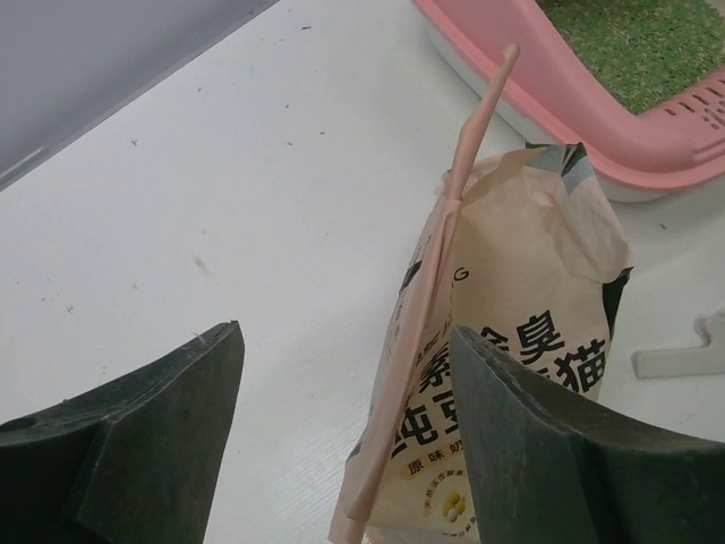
(1) If you were moving the bag at column 517, row 274 instead, would you move it right or left, as the camera sees it, to put it dead centre?
Solution: left
(2) Assuming x increases rightward, does the litter box at column 664, row 150 have a smaller x-coordinate than the image's centre pixel?
Solution: no
(3) If you faced the camera, which of your ears, right or left, would be nearer to the bag at column 517, row 274?
Solution: left
